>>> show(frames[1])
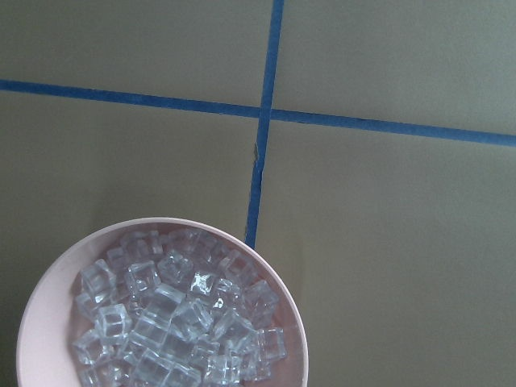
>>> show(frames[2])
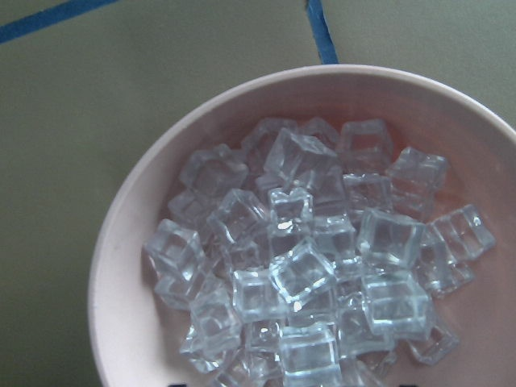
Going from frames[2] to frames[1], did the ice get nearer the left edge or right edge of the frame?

Left edge.

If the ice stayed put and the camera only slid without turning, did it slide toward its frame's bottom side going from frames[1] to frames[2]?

Yes.

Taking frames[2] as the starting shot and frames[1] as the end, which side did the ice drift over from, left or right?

Right.

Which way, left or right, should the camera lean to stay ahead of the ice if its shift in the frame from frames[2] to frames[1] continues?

Left.

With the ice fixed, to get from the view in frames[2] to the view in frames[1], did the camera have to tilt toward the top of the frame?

Yes.

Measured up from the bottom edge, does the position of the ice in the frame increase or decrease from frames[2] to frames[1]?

Decrease.

